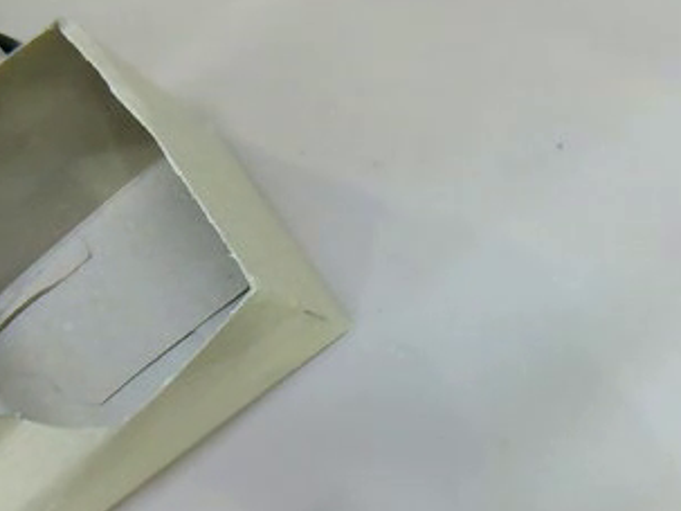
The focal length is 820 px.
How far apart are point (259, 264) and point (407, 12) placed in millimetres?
122

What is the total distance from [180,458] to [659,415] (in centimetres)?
14.8

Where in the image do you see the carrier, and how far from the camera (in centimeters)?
(30,347), 26.9 centimeters

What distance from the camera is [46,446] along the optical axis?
0.600 feet

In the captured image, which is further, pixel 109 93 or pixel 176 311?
pixel 176 311

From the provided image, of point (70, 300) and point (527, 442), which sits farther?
point (70, 300)

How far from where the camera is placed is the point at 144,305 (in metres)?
0.262

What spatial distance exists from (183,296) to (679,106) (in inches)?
6.64

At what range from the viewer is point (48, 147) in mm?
227

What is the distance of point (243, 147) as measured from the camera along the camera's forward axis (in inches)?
10.50

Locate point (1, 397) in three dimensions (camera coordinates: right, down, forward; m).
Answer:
(-0.120, 0.046, 0.268)

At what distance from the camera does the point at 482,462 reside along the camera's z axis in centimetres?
23.0

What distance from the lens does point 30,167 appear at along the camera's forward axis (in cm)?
23.0

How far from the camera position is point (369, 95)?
0.856 ft

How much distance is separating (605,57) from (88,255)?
18.2cm

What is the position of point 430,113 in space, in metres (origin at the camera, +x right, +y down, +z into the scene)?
(0.028, -0.045, 0.255)

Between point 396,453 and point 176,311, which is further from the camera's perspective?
point 176,311

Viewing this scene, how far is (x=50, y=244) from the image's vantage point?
0.888 feet
